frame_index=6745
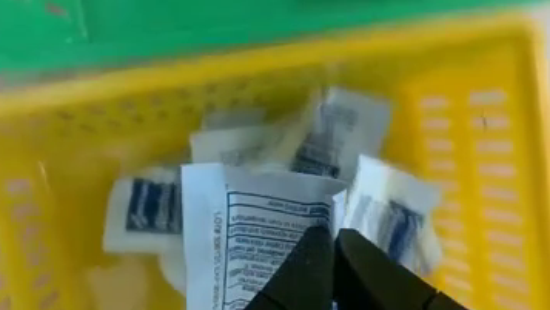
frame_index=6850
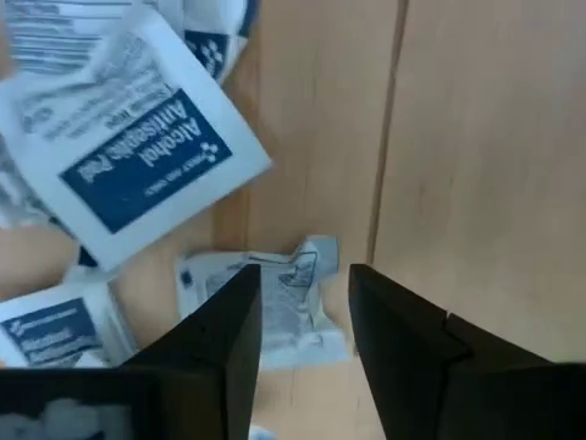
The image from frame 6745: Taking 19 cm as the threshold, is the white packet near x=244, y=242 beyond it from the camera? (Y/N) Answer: N
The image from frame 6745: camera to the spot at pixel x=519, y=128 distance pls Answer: As far as I can tell, the spot at pixel x=519, y=128 is 13.8 cm from the camera.
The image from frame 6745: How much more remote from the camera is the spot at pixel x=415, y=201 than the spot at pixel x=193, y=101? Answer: The camera's distance to the spot at pixel x=415, y=201 is greater than its distance to the spot at pixel x=193, y=101 by 2.2 cm.
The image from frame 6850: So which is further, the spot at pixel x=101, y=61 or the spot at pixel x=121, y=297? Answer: From the camera's viewpoint, the farther of the spot at pixel x=101, y=61 and the spot at pixel x=121, y=297 is the spot at pixel x=121, y=297.
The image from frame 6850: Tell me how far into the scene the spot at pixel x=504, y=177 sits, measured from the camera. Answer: The spot at pixel x=504, y=177 lies at roughly 11.1 cm from the camera.
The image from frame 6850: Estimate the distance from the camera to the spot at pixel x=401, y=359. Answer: The camera is separated from the spot at pixel x=401, y=359 by 7.5 cm.
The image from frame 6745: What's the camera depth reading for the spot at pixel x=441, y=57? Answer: The spot at pixel x=441, y=57 is at a depth of 14.4 cm.
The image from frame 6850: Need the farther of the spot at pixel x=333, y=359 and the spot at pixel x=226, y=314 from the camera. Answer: For the spot at pixel x=333, y=359 versus the spot at pixel x=226, y=314, the deeper object is the spot at pixel x=333, y=359.
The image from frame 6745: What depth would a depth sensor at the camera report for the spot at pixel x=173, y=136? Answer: As far as I can tell, the spot at pixel x=173, y=136 is 16.6 cm from the camera.
